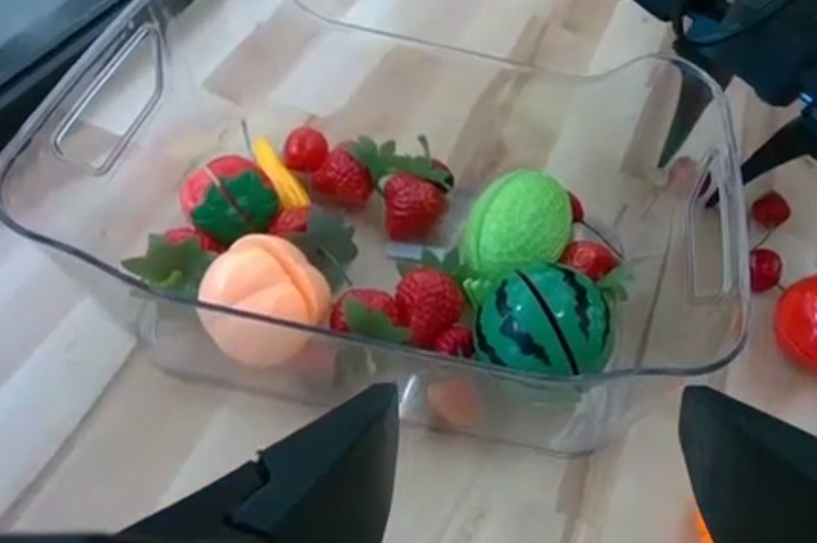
Operator: Teleop check — nudging the hand 350 mm forward, would it still be short of the green fruit at (521, 215)? Write 1 for yes and 0 for no.
Robot: 0
Operator: If the gripper moves 220 mm in the direction it points, is it still short of the small watermelon at (542, 329), or not? Write 1 for yes and 0 for no.
Robot: 0
